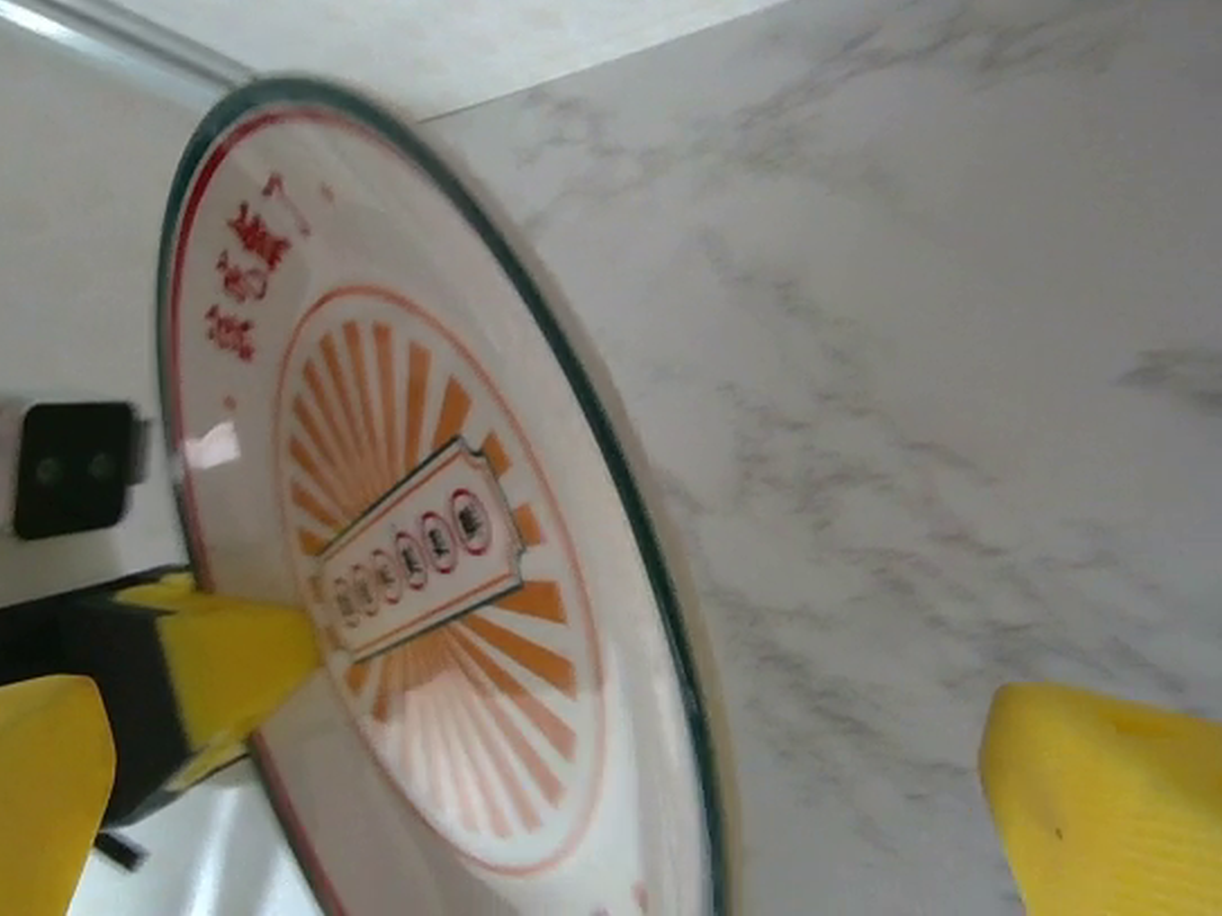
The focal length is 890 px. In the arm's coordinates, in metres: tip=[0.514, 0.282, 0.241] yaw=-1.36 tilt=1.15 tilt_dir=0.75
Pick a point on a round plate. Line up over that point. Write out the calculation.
Round plate: pixel (401, 460)
Spot straight below the gripper: (668, 737)
Gap right in the image ≈ -0.067 m
Gap up in the image ≈ 0.056 m
Image right, in the arm's axes = (cos(yaw), sin(yaw)) = (cos(-1.36), sin(-1.36)) = (0.209, -0.978)
Image up, in the arm's axes = (-sin(yaw), cos(yaw)) = (0.978, 0.209)
Move = gap right · image right + gap up · image up = -0.067 · (0.209, -0.978) + 0.056 · (0.978, 0.209) = (0.041, 0.077) m
Goal = tip + move = (0.514, 0.282) + (0.041, 0.077) = (0.555, 0.359) m
Length of the move = √(0.041² + 0.077²) = 0.087 m
Lined up before moving (within 0.02 m)? 0.087 ≥ 0.02, so no
